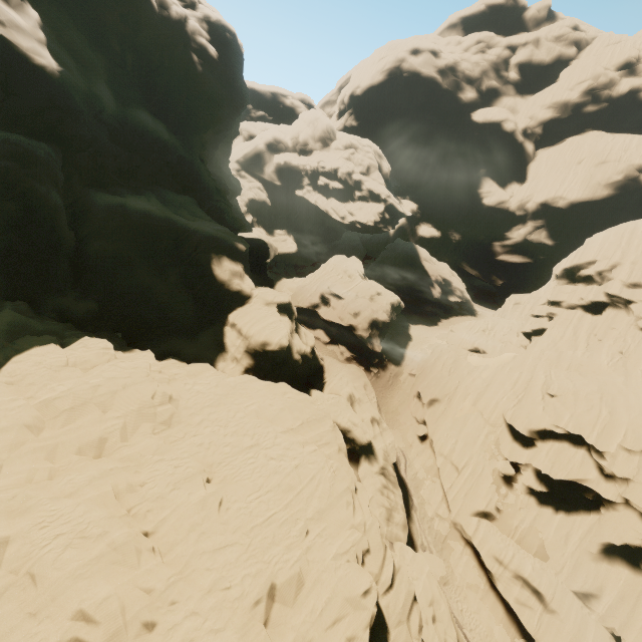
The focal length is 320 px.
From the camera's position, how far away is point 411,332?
54.4 m

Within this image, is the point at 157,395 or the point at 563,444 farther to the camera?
the point at 563,444

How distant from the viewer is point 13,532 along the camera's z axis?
10.8m

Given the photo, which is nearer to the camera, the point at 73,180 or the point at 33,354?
the point at 33,354

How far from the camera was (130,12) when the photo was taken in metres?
31.9

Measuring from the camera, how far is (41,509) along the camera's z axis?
1169cm

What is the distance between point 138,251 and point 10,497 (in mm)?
20642

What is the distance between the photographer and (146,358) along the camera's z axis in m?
20.3

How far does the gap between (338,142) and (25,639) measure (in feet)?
251

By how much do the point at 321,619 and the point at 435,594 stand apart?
13082mm

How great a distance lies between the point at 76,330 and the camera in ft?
69.5

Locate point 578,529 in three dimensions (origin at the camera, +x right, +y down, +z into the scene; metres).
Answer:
(20.08, 16.24, 25.05)

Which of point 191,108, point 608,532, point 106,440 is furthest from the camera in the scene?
point 191,108

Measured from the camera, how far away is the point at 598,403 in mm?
28156

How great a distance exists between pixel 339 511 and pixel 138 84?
143ft

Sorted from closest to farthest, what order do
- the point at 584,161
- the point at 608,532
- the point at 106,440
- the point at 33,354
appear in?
the point at 106,440, the point at 33,354, the point at 608,532, the point at 584,161

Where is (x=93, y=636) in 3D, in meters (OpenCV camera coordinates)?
(-6.91, 9.59, 9.76)

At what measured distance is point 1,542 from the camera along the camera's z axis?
1041cm

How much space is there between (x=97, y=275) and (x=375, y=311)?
34267mm

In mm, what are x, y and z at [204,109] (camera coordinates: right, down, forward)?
(-13482, -24360, 37031)

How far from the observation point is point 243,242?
34875 mm

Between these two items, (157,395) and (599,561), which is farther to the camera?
(599,561)

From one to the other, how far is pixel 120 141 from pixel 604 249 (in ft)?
182
